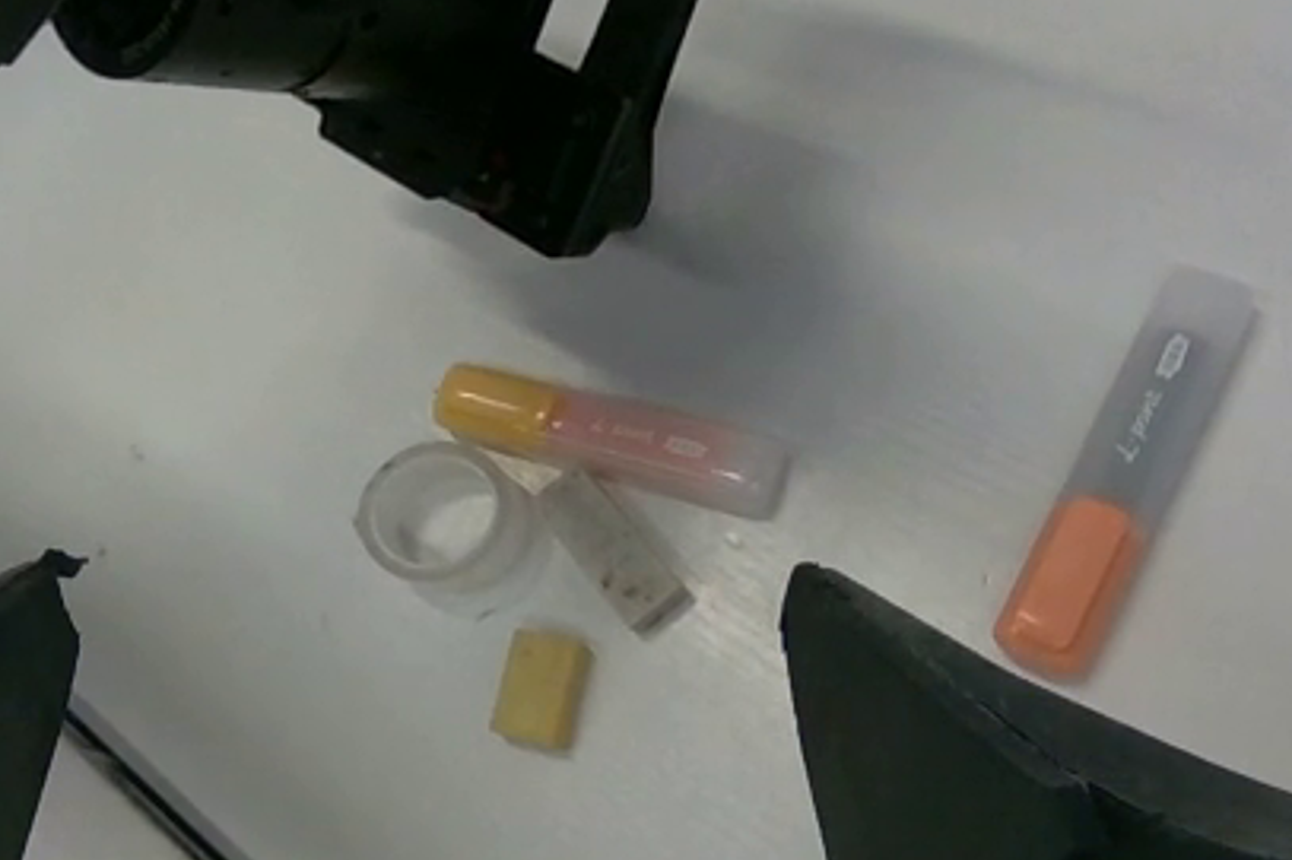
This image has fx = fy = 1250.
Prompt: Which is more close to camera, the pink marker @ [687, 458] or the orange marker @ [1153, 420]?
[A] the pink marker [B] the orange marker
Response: B

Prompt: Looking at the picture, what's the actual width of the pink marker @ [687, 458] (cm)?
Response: 2.4 cm

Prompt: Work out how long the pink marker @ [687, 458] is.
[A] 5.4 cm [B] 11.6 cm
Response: B

